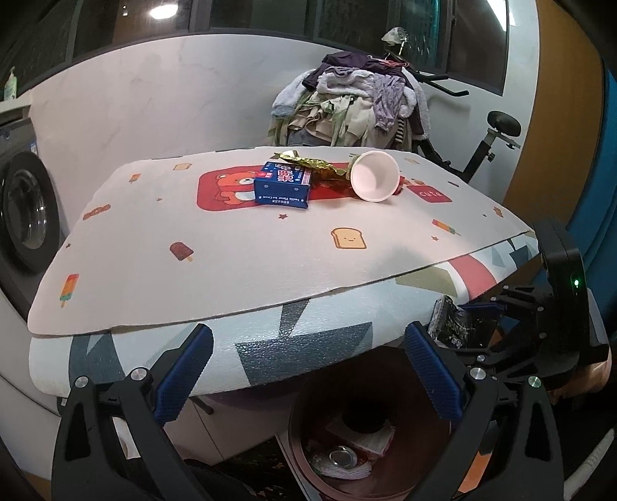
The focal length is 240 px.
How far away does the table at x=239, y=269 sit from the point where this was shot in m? 0.236
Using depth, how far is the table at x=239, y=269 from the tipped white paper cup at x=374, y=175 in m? 0.291
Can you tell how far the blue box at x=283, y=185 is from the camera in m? 0.322
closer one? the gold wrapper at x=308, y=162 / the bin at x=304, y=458 bin
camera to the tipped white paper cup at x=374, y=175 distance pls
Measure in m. 0.394
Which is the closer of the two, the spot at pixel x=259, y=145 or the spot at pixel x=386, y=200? spot at pixel x=386, y=200
